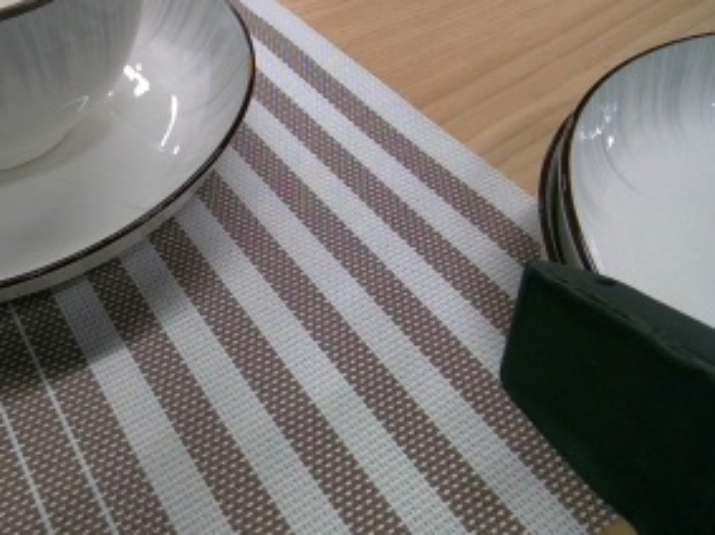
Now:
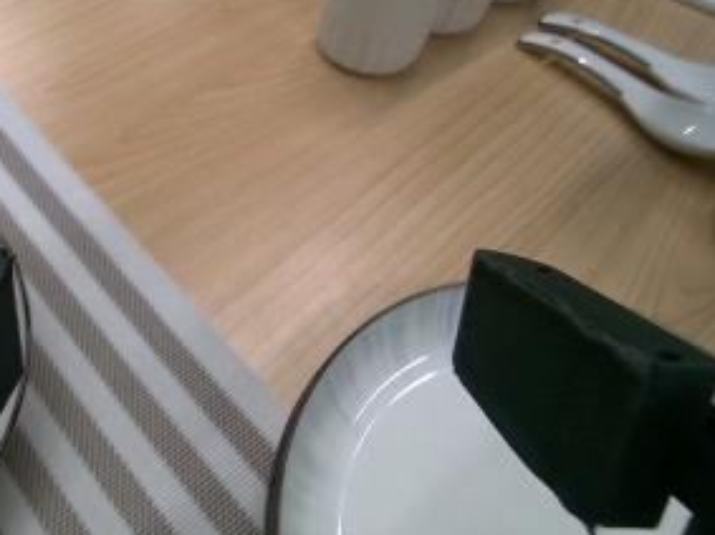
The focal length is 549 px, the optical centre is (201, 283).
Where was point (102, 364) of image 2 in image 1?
[304, 135]
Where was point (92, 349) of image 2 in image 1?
[292, 122]
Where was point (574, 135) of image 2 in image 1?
out of view
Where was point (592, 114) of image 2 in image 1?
out of view
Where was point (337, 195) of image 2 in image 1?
[551, 22]
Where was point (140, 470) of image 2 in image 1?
[352, 222]
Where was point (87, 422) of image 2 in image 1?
[291, 179]
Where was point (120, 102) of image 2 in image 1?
out of view
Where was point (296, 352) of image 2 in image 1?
[521, 141]
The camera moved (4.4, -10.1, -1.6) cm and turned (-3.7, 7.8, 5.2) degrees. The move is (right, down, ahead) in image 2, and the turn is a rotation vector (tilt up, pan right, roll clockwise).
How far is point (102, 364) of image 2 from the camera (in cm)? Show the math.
In image 1: (304, 135)
Lens distortion: small
Corrected for the turn = (304, 135) rotated by (3.7, -7.8, -5.2) degrees = (214, 93)
Disparity in y = 93 - 364 = -271 px
Pixels from centre = 93 - 283 = -190 px
Depth = (focal length · move down - pixels from centre · move ahead) / disparity = (549 · (-10.1) - (-190) · (-1.6)) / (-271) = (-5544.9 - 304) / (-271) = -5848.9 / (-271) = 21.6 cm
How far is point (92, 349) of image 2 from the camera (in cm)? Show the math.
In image 1: (292, 122)
Lens distortion: small
Corrected for the turn = (292, 122) rotated by (3.7, -7.8, -5.2) degrees = (201, 80)
Disparity in y = 80 - 349 = -269 px
Pixels from centre = 80 - 283 = -203 px
Depth = (focal length · move down - pixels from centre · move ahead) / disparity = (549 · (-10.1) - (-203) · (-1.6)) / (-269) = (-5544.9 - 324.8) / (-269) = -5869.7 / (-269) = 21.8 cm
